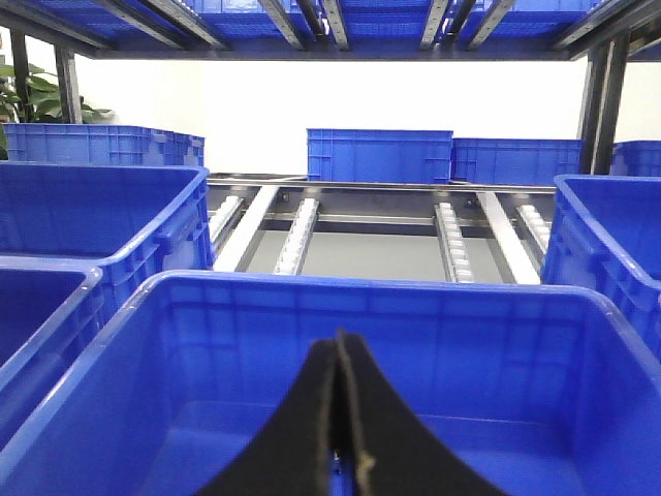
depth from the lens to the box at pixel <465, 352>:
490 mm
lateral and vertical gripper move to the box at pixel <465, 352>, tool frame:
right: 130 mm and down: 206 mm
